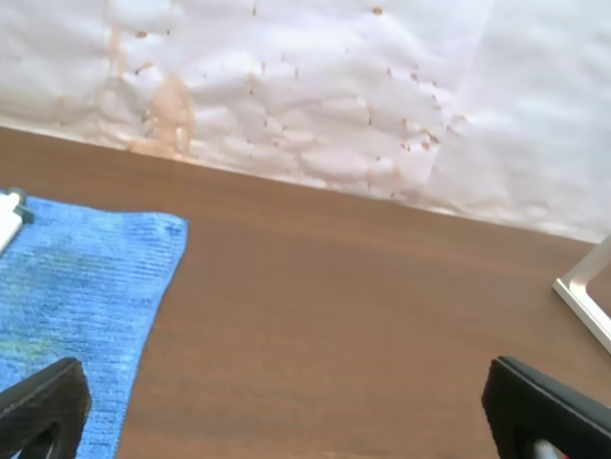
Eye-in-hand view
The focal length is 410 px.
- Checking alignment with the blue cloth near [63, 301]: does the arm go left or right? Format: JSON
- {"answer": "left"}
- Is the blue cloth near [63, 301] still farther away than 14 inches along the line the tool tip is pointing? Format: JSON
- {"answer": false}
